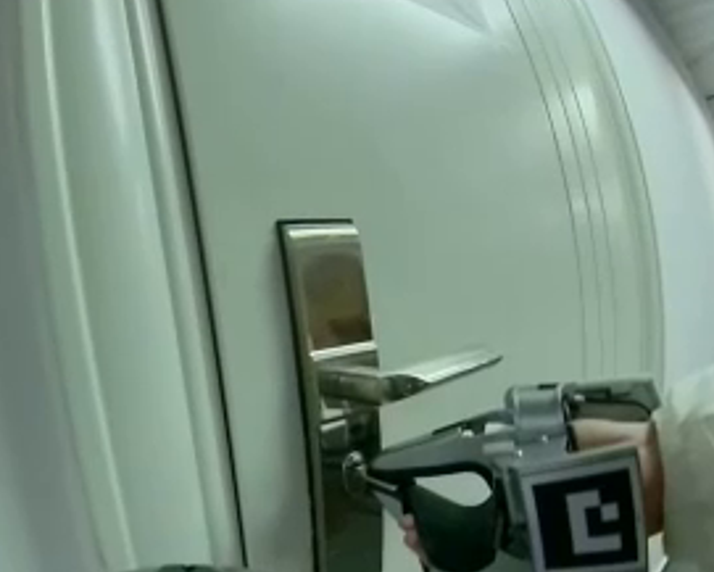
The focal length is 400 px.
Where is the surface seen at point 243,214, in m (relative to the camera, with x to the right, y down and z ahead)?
(-0.073, -0.050, 0.268)

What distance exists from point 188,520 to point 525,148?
558mm

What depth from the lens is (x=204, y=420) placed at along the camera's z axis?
22.9 centimetres

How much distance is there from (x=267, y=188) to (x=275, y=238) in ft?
0.119

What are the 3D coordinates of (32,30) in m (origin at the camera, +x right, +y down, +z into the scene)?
(-0.175, -0.175, 0.181)

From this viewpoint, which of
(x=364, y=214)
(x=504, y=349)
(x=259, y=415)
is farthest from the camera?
(x=504, y=349)

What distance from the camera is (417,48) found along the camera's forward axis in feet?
1.401

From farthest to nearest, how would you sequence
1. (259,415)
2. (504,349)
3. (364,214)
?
(504,349), (364,214), (259,415)

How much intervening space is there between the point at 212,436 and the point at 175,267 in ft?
0.369

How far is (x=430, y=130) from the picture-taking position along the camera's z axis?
0.412m

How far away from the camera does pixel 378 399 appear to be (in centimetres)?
27.7

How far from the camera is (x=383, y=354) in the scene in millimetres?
330

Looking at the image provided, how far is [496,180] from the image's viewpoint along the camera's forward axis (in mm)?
476

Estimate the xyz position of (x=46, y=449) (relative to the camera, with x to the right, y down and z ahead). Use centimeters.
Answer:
(-16.8, 8.7, 16.1)

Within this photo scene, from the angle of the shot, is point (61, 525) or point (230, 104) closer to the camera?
point (61, 525)

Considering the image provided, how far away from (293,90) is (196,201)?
0.424 feet

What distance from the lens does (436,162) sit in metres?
0.408

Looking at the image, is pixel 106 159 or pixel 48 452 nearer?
pixel 48 452

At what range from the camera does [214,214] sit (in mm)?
255

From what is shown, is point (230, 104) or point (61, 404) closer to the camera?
point (61, 404)

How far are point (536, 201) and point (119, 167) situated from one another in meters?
0.481

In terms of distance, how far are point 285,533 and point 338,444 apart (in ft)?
0.257

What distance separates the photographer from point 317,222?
0.303 metres
